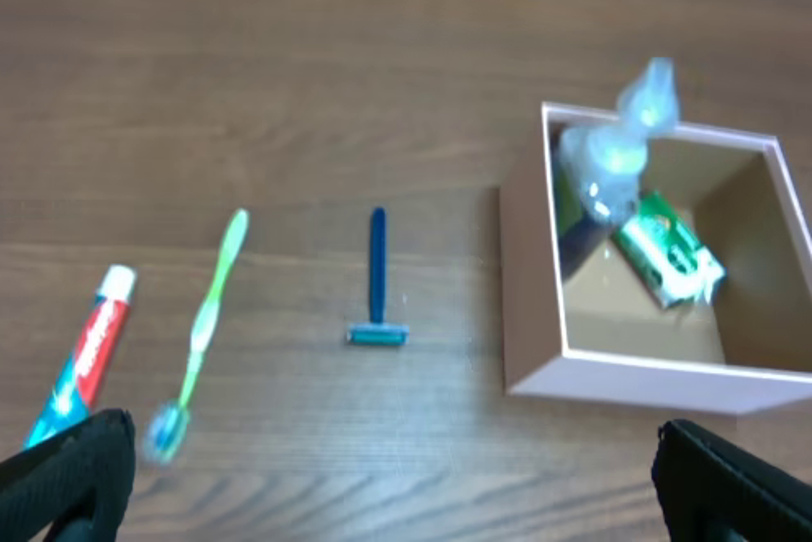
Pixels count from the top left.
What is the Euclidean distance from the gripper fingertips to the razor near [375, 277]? 31.6 centimeters
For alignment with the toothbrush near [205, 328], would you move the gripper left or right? left
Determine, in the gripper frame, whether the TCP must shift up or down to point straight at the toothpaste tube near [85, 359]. down
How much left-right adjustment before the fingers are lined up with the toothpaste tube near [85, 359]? left by 20.1 centimeters
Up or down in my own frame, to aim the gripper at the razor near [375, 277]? down
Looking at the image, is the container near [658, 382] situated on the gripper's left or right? right
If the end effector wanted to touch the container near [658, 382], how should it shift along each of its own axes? right by 16.3 centimeters; down by 14.8 centimeters; forward by 19.0 centimeters
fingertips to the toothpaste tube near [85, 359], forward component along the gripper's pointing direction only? 20.3 centimeters
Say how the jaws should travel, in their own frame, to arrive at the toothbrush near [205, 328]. left by 13.6 centimeters; down by 14.3 centimeters; forward by 24.1 centimeters
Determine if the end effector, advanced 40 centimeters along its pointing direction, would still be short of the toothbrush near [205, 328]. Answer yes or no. no
